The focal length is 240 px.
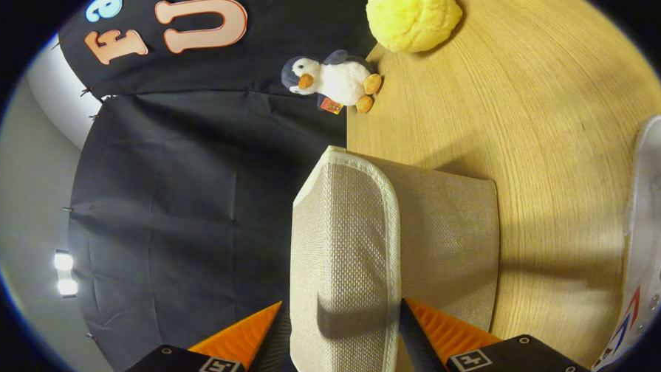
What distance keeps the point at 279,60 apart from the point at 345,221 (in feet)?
2.928

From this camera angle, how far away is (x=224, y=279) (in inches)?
32.12

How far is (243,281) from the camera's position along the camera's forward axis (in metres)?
0.831

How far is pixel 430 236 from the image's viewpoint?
6.20 inches

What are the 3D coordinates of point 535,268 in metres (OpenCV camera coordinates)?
(0.192, 0.084, 0.153)

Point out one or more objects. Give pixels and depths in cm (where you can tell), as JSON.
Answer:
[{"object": "wooden table", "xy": [523, 106], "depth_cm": 17.7}, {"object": "beige woven storage box", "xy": [450, 246], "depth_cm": 16.4}, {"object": "small penguin plush", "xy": [335, 81], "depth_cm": 49.7}, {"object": "yellow fluffy ball", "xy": [413, 15]}]

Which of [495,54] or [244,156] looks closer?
[495,54]

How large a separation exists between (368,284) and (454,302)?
94 mm

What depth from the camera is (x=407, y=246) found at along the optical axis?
0.479 feet

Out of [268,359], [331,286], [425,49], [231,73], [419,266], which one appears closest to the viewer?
[268,359]

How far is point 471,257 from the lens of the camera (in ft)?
0.566

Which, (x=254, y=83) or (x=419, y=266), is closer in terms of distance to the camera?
(x=419, y=266)

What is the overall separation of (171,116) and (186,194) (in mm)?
429

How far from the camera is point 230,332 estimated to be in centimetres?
8.9

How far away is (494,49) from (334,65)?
36.1 centimetres

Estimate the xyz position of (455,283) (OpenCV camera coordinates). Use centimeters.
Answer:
(9.7, 8.6, 15.6)

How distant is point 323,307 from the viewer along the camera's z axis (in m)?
0.112

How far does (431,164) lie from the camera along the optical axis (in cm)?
33.5
